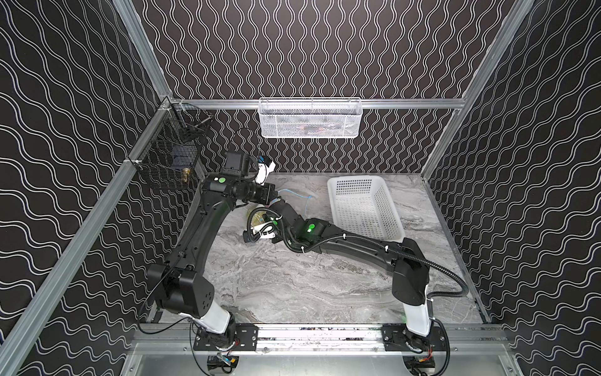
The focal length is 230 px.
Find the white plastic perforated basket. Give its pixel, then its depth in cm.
(362, 206), 109.6 cm
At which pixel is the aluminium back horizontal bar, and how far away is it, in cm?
(175, 103), 92.5 cm
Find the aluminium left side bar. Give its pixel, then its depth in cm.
(117, 180), 66.6 cm
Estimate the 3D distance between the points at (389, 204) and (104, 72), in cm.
105.3
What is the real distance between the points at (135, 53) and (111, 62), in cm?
15.4
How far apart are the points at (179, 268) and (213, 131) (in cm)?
80.4
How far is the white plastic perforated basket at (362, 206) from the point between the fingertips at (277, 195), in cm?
47.9
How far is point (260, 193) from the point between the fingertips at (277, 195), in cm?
11.0
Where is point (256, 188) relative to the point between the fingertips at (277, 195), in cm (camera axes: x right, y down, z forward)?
-4.9, -2.0, -11.7
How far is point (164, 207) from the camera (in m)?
0.927
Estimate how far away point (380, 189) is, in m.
1.065
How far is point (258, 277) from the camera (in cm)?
89.3
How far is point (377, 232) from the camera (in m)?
1.009
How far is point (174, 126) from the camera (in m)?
0.967
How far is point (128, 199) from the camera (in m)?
0.739
